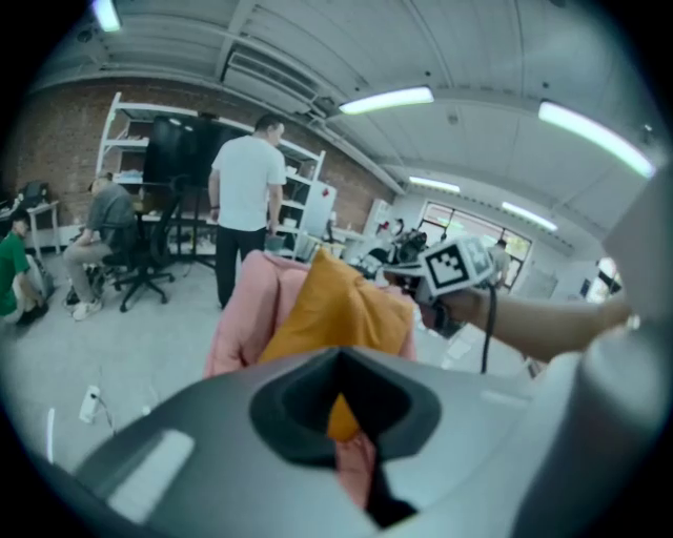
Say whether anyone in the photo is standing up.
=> Yes, a person in a white T-shirt is standing.
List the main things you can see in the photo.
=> There are several people, orange and pink fabric items, a large dark screen, white shelves, an office chair, ceiling lights and a device with a black-and-white marker.
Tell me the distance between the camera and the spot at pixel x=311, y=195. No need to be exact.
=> 2.5 metres.
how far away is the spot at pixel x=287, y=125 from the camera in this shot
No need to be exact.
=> 2.2 metres.
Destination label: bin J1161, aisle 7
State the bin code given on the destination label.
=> The bin code is J1161.
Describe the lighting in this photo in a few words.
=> Bright indoor light from ceiling strip lights.
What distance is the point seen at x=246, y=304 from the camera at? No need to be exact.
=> 0.4 metres.
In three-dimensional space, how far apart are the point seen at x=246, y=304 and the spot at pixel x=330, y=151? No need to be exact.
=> 3.7 metres.
